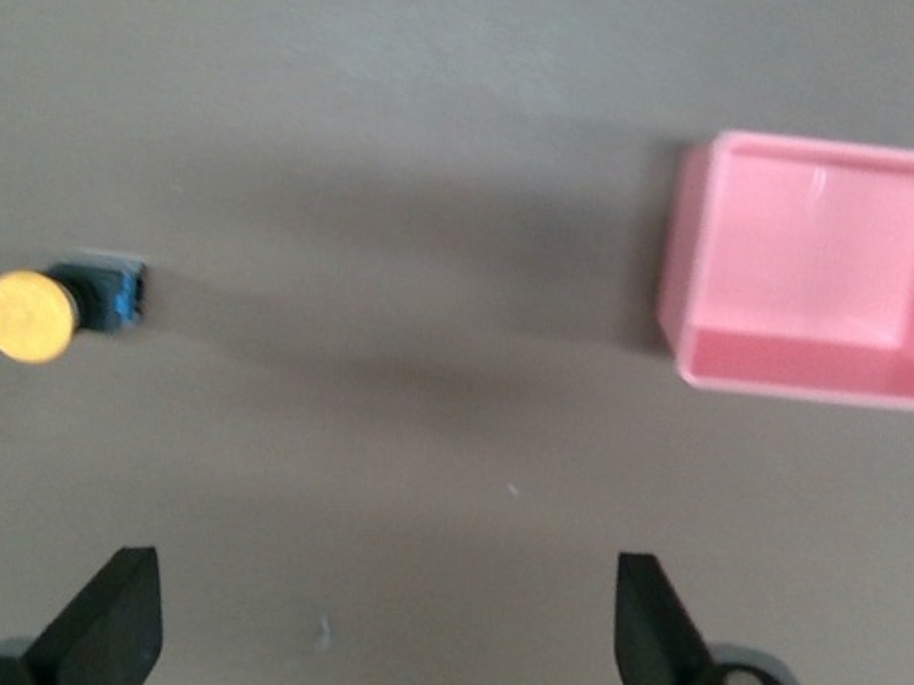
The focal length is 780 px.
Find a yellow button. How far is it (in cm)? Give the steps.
Pixel: (29, 308)
Opposite edges: (14, 359), (42, 275)
Size in pixels = √((42 − 14)² + (359 − 275)²) = 89 px
Physical size ≈ 3.8 cm
Distance = focal length × physical size ÷ size in pixels = 780 × 3.8 ÷ 89 = 33.3 cm
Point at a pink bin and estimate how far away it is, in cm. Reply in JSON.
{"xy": [840, 272], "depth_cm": 39.9}
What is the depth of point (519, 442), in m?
0.421
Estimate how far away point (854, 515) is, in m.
0.430
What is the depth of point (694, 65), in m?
0.378
